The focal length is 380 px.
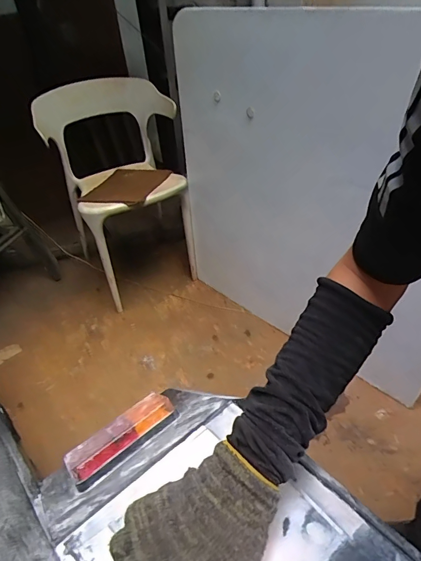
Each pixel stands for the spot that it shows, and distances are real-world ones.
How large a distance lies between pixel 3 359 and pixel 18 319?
17.3 cm

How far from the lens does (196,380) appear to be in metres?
1.216

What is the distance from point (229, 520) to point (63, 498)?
250 mm

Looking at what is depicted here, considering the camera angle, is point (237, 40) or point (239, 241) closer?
point (237, 40)

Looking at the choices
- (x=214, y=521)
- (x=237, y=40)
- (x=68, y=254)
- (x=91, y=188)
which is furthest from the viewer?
(x=68, y=254)

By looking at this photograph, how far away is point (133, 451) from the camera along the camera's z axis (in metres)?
0.470

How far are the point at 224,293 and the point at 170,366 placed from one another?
1.645 feet

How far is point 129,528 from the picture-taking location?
324 mm

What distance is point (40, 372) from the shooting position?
131.0 centimetres

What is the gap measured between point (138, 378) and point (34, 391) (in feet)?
1.116

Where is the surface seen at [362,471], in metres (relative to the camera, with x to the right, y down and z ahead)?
(0.408, 0.514, 1.035)

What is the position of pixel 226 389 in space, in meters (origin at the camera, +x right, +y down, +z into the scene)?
(0.049, 0.338, 1.194)

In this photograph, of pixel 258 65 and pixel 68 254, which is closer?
pixel 258 65

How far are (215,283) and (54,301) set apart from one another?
0.690 m

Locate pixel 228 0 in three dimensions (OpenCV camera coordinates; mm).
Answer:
(94, -1485, 2032)

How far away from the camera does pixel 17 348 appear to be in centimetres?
141.0

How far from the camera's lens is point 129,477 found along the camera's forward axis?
41.5cm

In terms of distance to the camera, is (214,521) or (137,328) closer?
(214,521)

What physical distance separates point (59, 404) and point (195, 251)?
74.7cm

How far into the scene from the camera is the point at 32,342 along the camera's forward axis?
1.425 m

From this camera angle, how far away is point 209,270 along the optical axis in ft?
5.336

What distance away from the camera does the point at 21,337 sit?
4.716ft

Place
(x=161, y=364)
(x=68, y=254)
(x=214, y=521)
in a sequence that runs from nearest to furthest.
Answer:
1. (x=214, y=521)
2. (x=161, y=364)
3. (x=68, y=254)
